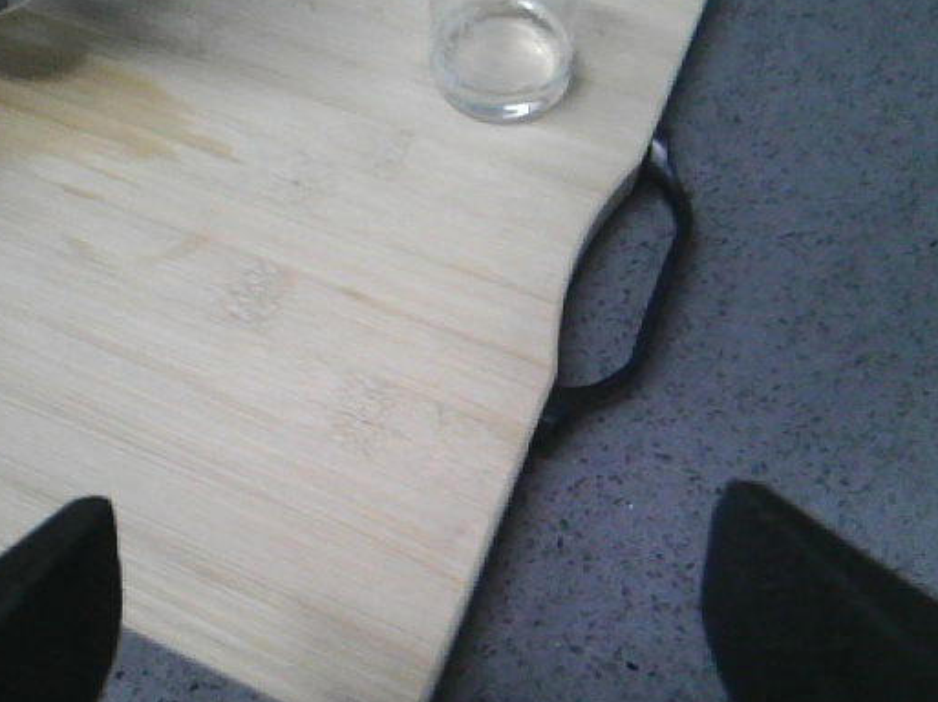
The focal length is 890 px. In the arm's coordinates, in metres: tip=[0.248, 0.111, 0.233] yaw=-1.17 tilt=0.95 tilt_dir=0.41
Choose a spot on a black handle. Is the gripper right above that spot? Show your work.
Black handle: pixel (567, 403)
Going straight down, the gripper lands at: (438, 697)
Offset right in the image ≈ 0.036 m
Offset up in the image ≈ 0.070 m
Image right, in the arm's axes = (cos(yaw), sin(yaw)) = (cos(-1.17), sin(-1.17)) = (0.390, -0.921)
Image up, in the arm's axes = (-sin(yaw), cos(yaw)) = (0.921, 0.390)
Move = offset right * image right + offset up * image up = 0.036 * (0.390, -0.921) + 0.070 * (0.921, 0.390) = (0.079, -0.006) m
New position = tip + move = (0.248, 0.111) + (0.079, -0.006) = (0.327, 0.105) m
Length of the move = sqrt(0.079^2 + (-0.006)^2) = 0.079 m
Lined up (within 0.02 m)? 0.079 >= 0.02, so no
